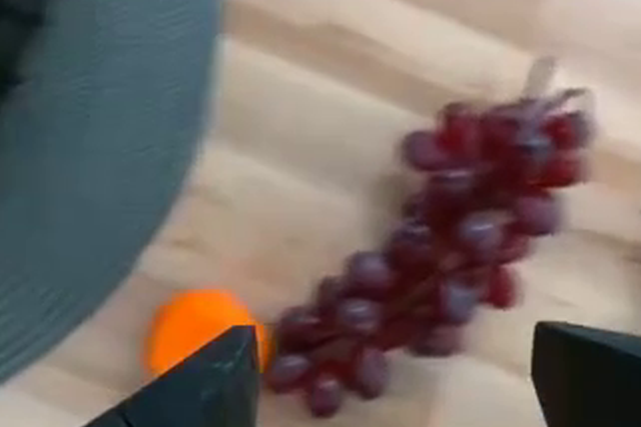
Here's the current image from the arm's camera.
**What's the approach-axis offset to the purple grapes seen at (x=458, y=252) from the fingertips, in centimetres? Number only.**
12.8

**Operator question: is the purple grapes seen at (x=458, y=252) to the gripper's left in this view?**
nope

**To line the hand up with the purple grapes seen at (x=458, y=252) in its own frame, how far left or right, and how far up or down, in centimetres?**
right 3.3, down 3.3

